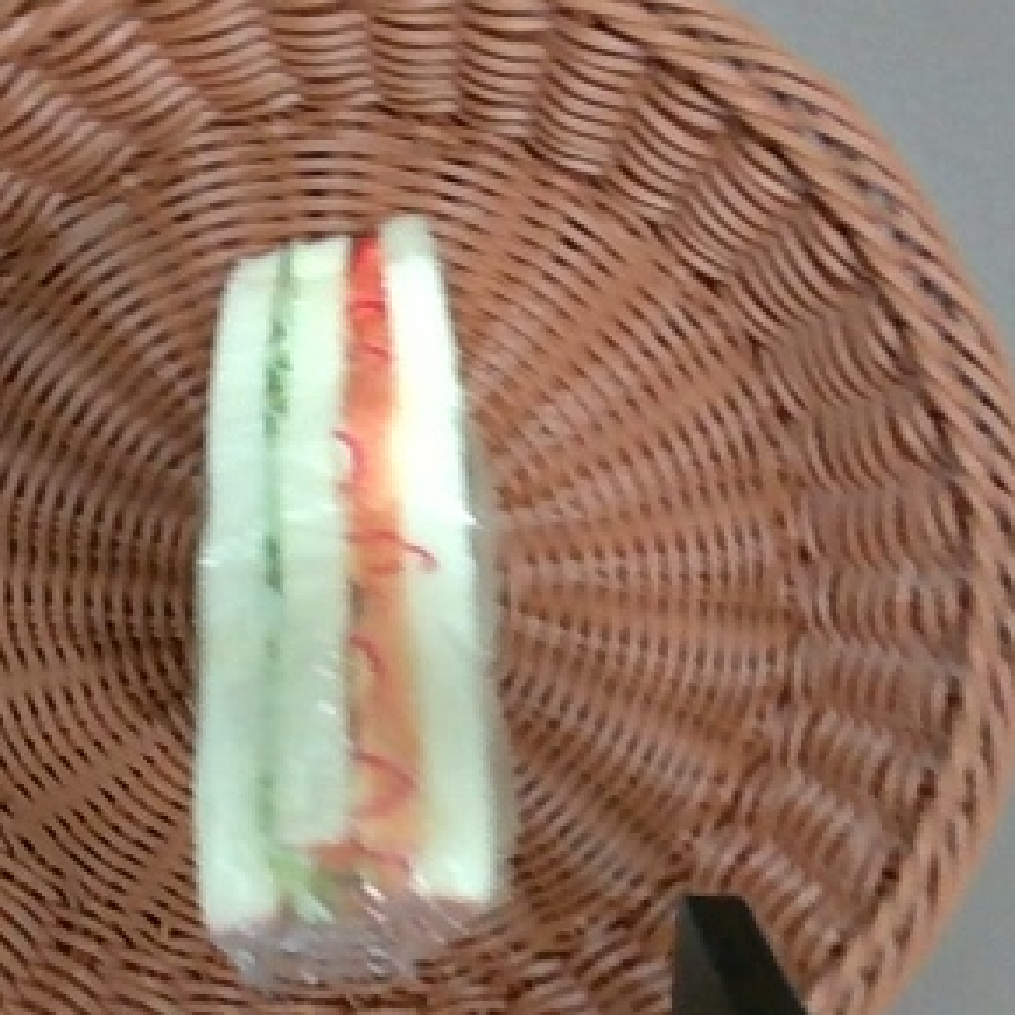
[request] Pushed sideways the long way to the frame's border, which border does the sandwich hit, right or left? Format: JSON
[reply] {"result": "right"}
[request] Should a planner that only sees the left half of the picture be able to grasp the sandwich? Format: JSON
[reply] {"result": "yes"}
